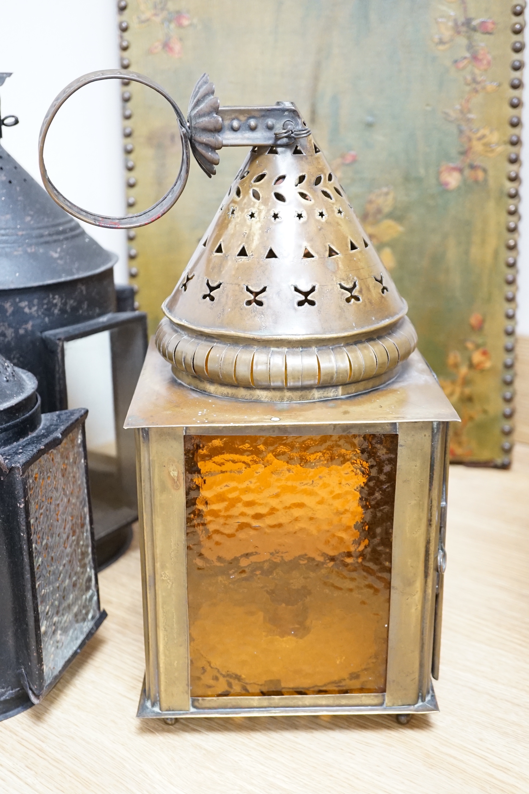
Distance of the amber textured glass panel at (x=288, y=563) from the lens? Answer in m. Round it.
Answer:
0.66 m
For this photo, is point (x=61, y=534) or point (x=303, y=33) closer to the camera?
Answer:
point (x=61, y=534)
I want to know how far the small metal loop at (x=109, y=218) is from the camera. Answer in m. Round it.
Answer:
0.66 m
Say the depth of the brass lantern at (x=284, y=448). Answer in m. Round it.
Answer:
0.64 m
If I'm looking through this camera, how far away is point (x=230, y=423)? Answer in m. Round it.
Answer:
0.63 m
How far into the scene is point (x=30, y=653), counting from the camera? Answer in m. Round it.
Answer:
0.68 m
